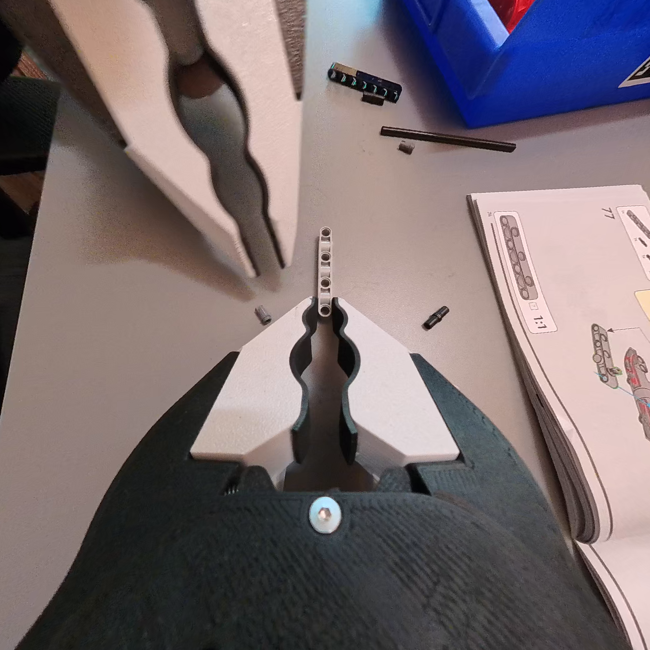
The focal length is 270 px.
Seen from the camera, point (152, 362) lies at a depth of 14.1 cm.
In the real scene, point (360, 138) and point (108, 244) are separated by 17.4 cm, point to point.
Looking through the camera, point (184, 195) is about 10.6 cm away.
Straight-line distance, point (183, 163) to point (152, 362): 9.7 cm.
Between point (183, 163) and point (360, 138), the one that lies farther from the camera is point (360, 138).
